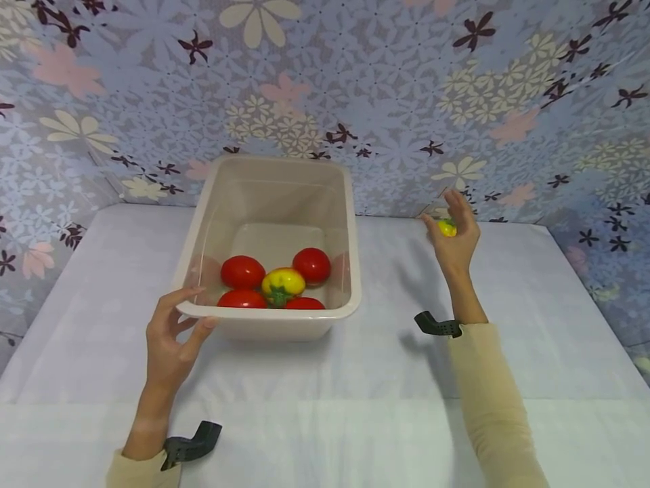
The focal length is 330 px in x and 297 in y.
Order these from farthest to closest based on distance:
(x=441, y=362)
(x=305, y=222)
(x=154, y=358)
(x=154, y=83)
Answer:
1. (x=305, y=222)
2. (x=441, y=362)
3. (x=154, y=83)
4. (x=154, y=358)

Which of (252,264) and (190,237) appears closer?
(190,237)

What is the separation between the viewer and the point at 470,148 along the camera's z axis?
20.82 inches

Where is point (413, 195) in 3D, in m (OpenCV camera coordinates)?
(0.180, -0.109, 0.660)

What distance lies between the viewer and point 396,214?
0.743 metres

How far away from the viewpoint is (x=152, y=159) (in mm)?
573

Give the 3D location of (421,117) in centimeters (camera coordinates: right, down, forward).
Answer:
(13.7, -19.8, 46.1)

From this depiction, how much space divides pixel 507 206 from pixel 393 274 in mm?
330

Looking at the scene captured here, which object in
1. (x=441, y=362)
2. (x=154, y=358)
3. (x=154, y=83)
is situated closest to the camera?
(x=154, y=358)

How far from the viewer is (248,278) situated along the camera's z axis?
0.548 m

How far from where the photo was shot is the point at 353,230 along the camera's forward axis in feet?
1.563

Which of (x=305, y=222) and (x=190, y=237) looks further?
(x=305, y=222)

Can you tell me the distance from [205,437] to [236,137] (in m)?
0.464

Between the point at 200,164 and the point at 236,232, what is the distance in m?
0.161

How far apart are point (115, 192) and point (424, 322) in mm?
642

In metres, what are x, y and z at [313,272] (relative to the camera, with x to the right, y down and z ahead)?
(-0.020, 0.055, 0.575)

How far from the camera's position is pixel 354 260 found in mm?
442

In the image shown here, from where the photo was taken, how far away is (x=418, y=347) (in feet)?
1.818

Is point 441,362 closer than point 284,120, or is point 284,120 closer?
point 284,120

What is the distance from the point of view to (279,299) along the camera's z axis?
53.2cm

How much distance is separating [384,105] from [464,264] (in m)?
0.280

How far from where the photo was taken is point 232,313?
0.389 metres

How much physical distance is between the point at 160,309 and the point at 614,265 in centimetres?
80.0
